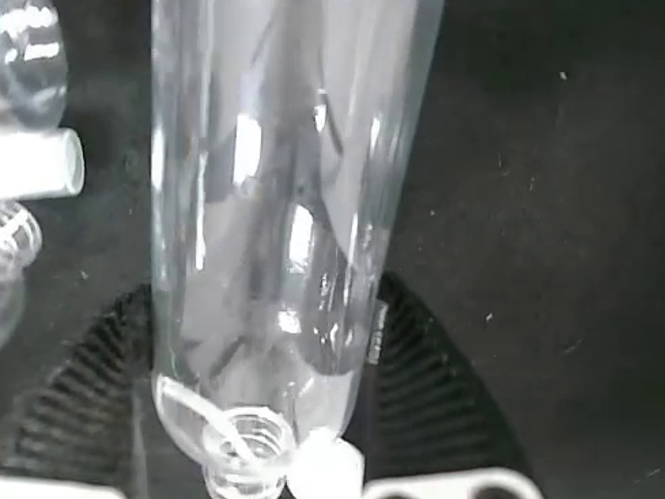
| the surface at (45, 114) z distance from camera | 145 mm. |
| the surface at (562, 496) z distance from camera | 246 mm. |
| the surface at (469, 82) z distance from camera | 157 mm. |
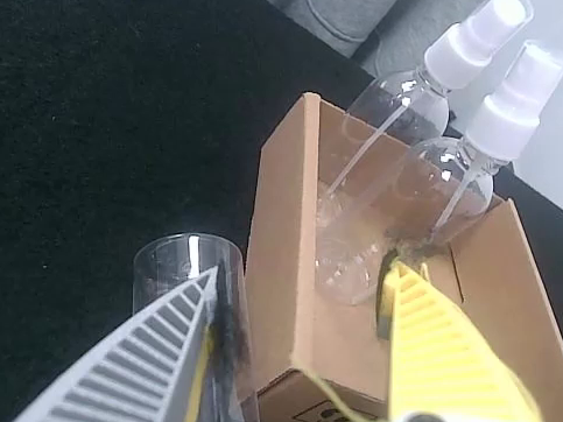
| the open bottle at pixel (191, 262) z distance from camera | 194 mm. |
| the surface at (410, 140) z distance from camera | 240 mm. |
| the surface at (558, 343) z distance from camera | 262 mm. |
